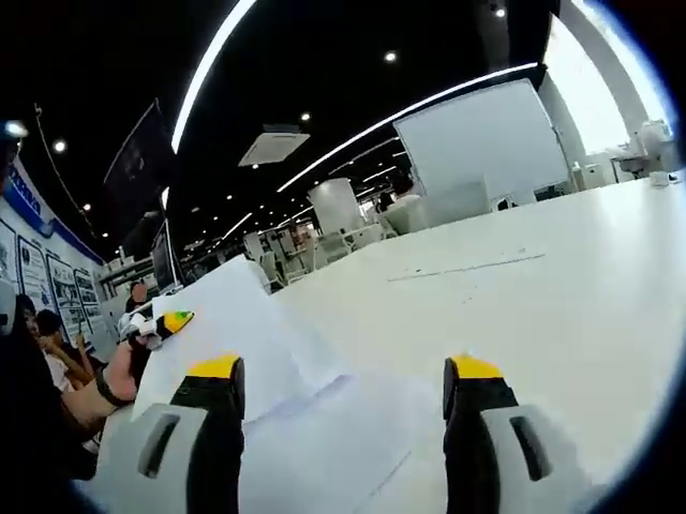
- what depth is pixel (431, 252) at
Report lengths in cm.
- 50.6 cm.
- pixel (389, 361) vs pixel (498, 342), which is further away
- Pixel (389, 361).
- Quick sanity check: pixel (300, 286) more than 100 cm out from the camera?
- No.
